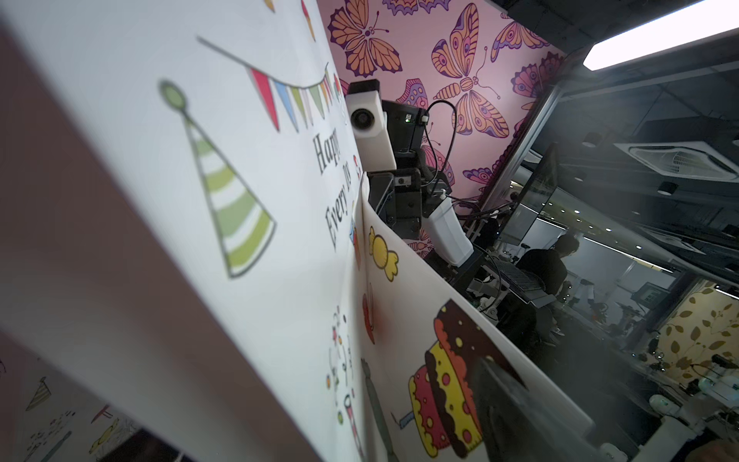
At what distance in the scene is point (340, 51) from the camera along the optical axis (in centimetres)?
64.4

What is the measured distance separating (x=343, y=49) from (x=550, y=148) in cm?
51.9

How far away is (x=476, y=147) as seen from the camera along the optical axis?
70.3 cm

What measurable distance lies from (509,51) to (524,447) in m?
0.810

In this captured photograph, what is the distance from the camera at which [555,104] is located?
653 mm

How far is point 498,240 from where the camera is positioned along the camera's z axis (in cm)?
60.2

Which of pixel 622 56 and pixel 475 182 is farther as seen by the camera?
pixel 475 182

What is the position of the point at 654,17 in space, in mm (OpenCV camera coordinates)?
(519, -340, 452)

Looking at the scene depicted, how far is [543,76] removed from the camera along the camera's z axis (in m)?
0.658

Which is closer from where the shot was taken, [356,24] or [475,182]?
[356,24]

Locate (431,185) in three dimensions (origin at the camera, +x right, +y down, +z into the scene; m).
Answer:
(0.103, -0.053, 0.363)

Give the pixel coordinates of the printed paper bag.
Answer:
(239,160)

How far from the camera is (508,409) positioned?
0.252ft

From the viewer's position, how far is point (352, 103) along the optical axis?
22.2 cm

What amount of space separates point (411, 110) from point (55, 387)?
0.432 m

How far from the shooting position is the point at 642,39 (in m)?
0.463

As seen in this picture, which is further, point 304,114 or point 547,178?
point 547,178

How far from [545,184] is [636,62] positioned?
0.246 m
